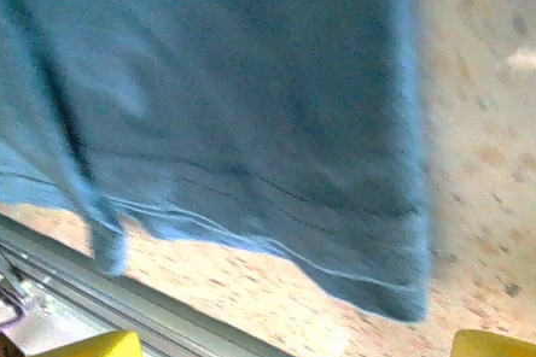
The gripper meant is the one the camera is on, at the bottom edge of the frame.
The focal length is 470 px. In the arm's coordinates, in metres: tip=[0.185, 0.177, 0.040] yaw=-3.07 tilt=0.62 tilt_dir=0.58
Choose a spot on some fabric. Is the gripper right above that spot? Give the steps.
Fabric: at (182, 58)
Spot straight below the gripper: (346, 272)
Offset right in the image ≈ -0.044 m
Offset up in the image ≈ 0.039 m
Image right, in the arm's axes = (cos(yaw), sin(yaw)) = (cos(-3.07), sin(-3.07)) = (-0.997, -0.072)
Image up, in the arm's axes = (-sin(yaw), cos(yaw)) = (0.072, -0.997)
Move = offset right · image right + offset up · image up = -0.044 · (-0.997, -0.072) + 0.039 · (0.072, -0.997) = (0.047, -0.036) m
Target = tip + move = (0.185, 0.177) + (0.047, -0.036) = (0.232, 0.141) m
Distance to move = √(0.047² + (-0.036)²) = 0.059 m
Lined up (within 0.02 m)? 0.059 ≥ 0.02, so no
